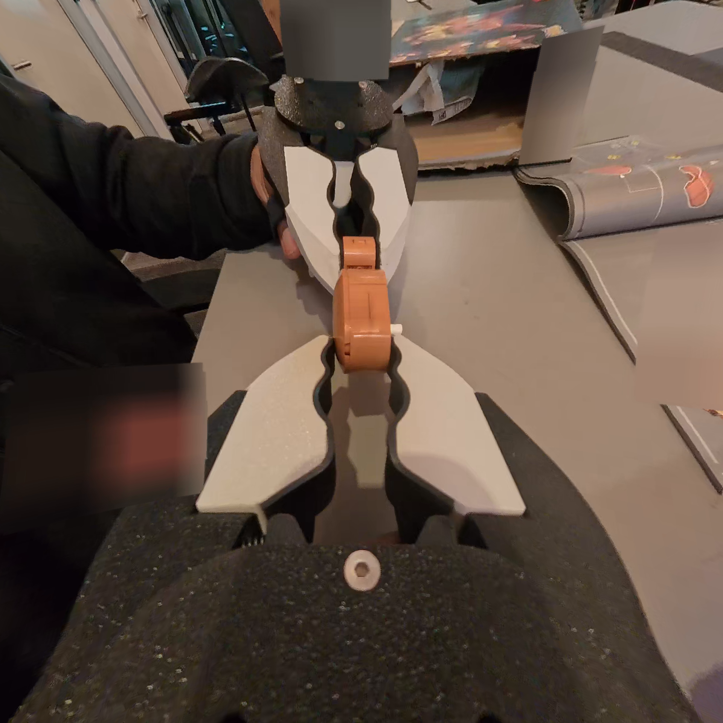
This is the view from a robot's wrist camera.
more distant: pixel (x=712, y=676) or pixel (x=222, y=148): pixel (x=222, y=148)
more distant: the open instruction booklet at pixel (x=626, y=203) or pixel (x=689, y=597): open instruction booklet at pixel (x=626, y=203)
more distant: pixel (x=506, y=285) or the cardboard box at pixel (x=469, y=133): cardboard box at pixel (x=469, y=133)
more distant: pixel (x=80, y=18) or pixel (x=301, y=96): pixel (x=80, y=18)
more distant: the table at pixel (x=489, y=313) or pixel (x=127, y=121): pixel (x=127, y=121)
